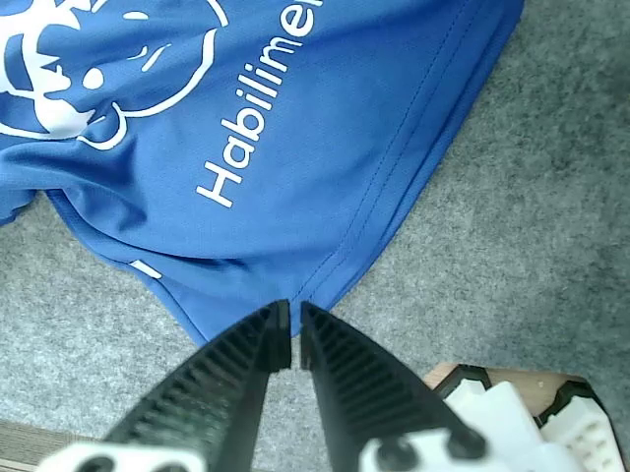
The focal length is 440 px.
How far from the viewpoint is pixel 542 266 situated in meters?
0.213

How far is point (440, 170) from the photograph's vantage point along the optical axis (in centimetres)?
20.7

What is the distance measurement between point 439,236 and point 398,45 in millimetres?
88

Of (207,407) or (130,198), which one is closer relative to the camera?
(207,407)

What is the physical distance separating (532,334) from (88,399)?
0.816 ft

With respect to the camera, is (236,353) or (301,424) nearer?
(236,353)

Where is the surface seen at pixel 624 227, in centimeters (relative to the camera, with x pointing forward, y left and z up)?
(20.4, -14.2, 0.5)

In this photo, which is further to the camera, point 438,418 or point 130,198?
point 130,198

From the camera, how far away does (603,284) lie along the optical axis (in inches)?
8.32

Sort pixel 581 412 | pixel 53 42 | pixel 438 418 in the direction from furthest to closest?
pixel 581 412
pixel 53 42
pixel 438 418

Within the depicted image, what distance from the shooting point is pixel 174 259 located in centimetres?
22.3

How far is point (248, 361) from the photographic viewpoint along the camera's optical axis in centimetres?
10.4

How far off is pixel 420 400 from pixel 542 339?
0.529 ft

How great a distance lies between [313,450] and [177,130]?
0.623 ft

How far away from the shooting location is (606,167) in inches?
7.80

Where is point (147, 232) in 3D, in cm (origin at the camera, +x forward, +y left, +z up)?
(22.1, 8.3, 0.2)

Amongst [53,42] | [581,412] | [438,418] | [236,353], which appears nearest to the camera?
[438,418]

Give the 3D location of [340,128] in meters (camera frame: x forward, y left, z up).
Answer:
(0.204, -0.012, 0.050)

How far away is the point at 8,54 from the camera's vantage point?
0.627ft

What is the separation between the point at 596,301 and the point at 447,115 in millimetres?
115

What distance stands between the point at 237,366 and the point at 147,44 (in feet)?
0.536

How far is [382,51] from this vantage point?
0.627 ft

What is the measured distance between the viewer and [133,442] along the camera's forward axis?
7.8cm
